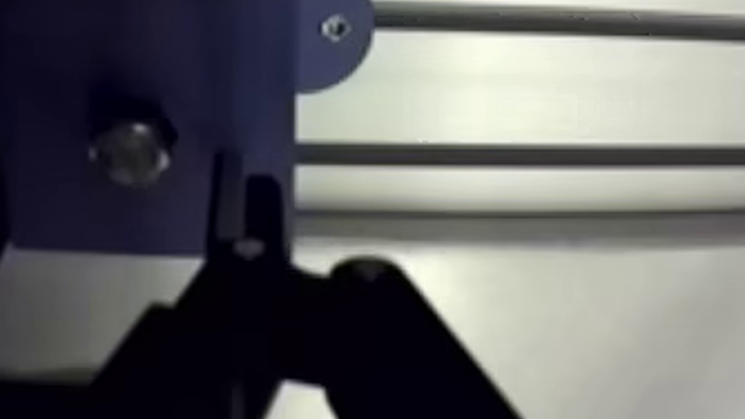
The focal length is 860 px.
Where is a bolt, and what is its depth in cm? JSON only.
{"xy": [130, 148], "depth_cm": 18.8}
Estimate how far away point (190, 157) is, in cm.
19.8
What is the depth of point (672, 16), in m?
0.255
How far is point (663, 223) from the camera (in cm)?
28.6
